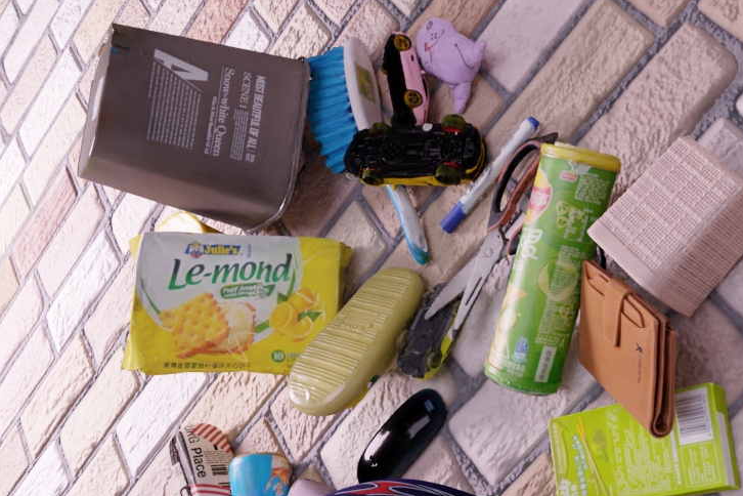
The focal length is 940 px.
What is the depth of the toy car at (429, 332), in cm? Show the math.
Edges: (459, 295), (417, 378)
Actual size parallel to the image plane ≈ 9.4 cm
Apparent size = √((459 - 417)² + (378 - 295)²) = 93 px
Depth = focal length × actual size / apparent size = 940 × 9.4 / 93 = 95.0 cm
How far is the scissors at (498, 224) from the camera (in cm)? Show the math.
Edges: (554, 133), (444, 336)
Actual size parallel to the image plane ≈ 22.3 cm
Apparent size = √((554 - 444)² + (336 - 133)²) = 231 px
Depth = focal length × actual size / apparent size = 940 × 22.3 / 231 = 90.7 cm
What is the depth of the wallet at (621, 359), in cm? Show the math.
Edges: (587, 260), (663, 436)
Actual size parallel to the image plane ≈ 15.6 cm
Apparent size = √((663 - 587)² + (436 - 260)²) = 192 px
Depth = focal length × actual size / apparent size = 940 × 15.6 / 192 = 76.4 cm
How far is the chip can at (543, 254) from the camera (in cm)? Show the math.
Edges: (583, 147), (520, 392)
Actual size parallel to the image plane ≈ 22.3 cm
Apparent size = √((583 - 520)² + (392 - 147)²) = 253 px
Depth = focal length × actual size / apparent size = 940 × 22.3 / 253 = 82.9 cm
